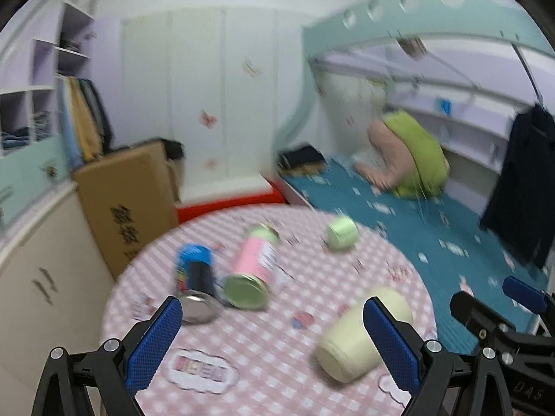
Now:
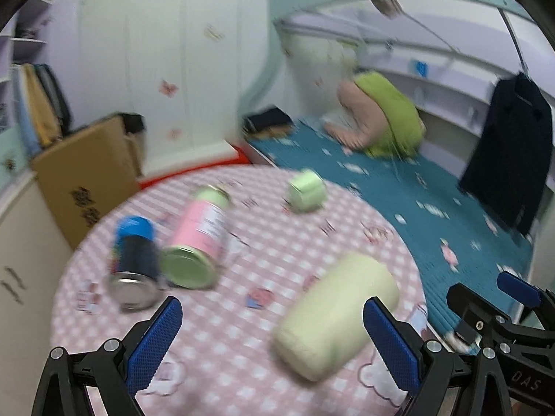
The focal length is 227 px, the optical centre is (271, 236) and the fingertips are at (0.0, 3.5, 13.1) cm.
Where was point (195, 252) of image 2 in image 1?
[257, 280]
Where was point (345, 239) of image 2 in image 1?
[373, 275]
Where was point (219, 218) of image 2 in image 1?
[272, 254]
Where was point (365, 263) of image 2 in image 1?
[387, 294]
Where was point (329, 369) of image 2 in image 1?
[357, 373]
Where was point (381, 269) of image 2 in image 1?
[400, 300]
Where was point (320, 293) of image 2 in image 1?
[351, 318]
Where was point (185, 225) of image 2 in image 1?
[245, 257]
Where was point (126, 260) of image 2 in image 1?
[193, 281]
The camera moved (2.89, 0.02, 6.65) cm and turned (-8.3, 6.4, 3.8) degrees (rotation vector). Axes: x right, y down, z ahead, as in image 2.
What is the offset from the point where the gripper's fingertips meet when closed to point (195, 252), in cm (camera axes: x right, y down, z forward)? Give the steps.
Match in image 1: (257, 280)
Lens distortion: too large to triangulate
Depth ≈ 22.8 cm
Right of the camera ≈ -7.9 cm
Down from the camera ≈ 1.7 cm
Offset = (right, down, depth) - fingertips = (-7.9, 1.7, 22.8) - (0.0, 3.5, 13.1) = (-7.9, -1.8, 9.7) cm
Between the fingers? no
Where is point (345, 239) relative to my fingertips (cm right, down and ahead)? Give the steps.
Match in image 1: (373, 275)
Lens distortion: small
Without the rotation = (373, 275) rotated by (8.3, -6.4, -3.8) degrees = (344, 235)
Parallax in y = 235 - 239 = -4 px, too small to triangulate
Depth ≈ 32.9 cm
Right of the camera ≈ 11.2 cm
Down from the camera ≈ 0.5 cm
Offset = (right, down, depth) - fingertips = (11.2, 0.5, 32.9) - (0.0, 3.5, 13.1) = (11.2, -3.0, 19.8) cm
Between the fingers? no
